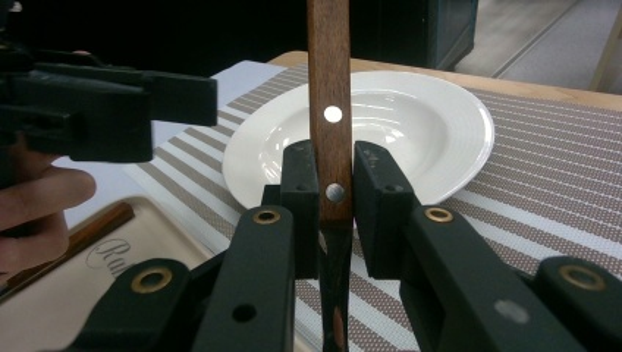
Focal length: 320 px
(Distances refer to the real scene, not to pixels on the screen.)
From pixel (572, 97) to pixel (43, 269) it is twenty inches.
Pixel (34, 173) lies at a distance from pixel (410, 217) of about seven inches.
The distance between the lens and pixel (43, 269) is ten inches.
From the viewpoint of this photo, pixel (410, 217) is three inches away.
